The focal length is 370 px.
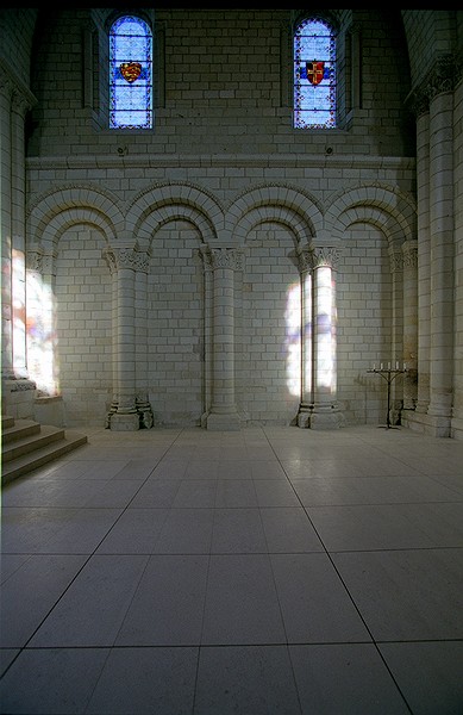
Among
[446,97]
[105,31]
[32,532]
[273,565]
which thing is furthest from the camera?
[105,31]

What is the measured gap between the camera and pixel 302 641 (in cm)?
173

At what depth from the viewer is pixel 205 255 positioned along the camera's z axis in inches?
307

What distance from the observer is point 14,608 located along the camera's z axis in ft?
6.54

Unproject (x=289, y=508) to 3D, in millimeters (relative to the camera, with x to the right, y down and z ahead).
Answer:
(529, 1366, 3332)

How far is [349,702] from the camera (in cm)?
144

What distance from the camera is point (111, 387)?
794 centimetres

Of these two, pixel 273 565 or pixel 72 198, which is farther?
pixel 72 198

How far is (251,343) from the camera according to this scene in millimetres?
7918

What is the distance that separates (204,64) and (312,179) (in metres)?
3.39

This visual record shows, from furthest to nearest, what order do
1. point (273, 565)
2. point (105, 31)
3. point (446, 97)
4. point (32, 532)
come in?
1. point (105, 31)
2. point (446, 97)
3. point (32, 532)
4. point (273, 565)

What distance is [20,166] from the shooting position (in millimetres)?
7336

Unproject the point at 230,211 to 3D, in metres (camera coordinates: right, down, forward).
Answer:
(-0.02, -3.04, 7.66)

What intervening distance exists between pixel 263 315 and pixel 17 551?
623cm

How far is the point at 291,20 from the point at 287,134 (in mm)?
2493

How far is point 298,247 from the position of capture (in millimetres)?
7859

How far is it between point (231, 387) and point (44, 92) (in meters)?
7.46

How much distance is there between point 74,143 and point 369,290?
23.2 ft

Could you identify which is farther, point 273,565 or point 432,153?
point 432,153

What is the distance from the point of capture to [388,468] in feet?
14.8

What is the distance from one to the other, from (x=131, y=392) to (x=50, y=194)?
176 inches

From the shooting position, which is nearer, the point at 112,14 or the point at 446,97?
the point at 446,97

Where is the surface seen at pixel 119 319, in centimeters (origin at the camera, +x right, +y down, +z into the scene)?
(-232, -78, 761)
